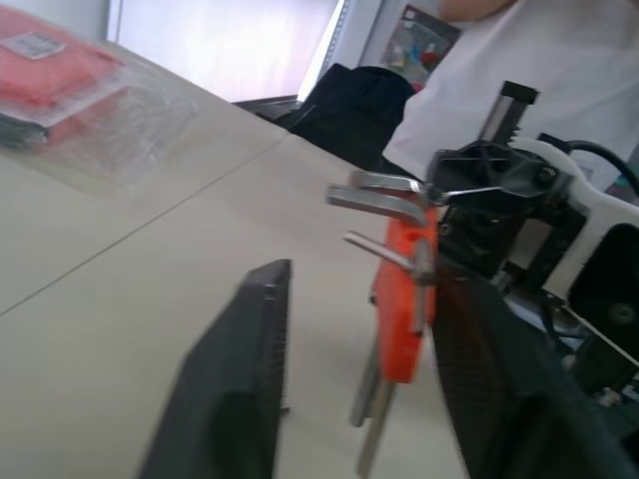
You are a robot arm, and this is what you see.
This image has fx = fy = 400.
closer: the holder seen at (404, 289) or the spot at (597, 213)	holder seen at (404, 289)
camera range to the white shirt seen at (519, 60) (centimeters)	61.9
greater camera distance (the spot at (440, 104), the spot at (507, 133))	spot at (440, 104)
camera-nearest of the spot at (47, 130) and the spot at (465, 154)	spot at (465, 154)
the spot at (29, 177) distance from lens (centimeters)	34.6
the spot at (496, 140) z-depth (centimeters)	15.4
3D dist the holder seen at (404, 289) to the white shirt seen at (519, 60) (centimeters)	68.4
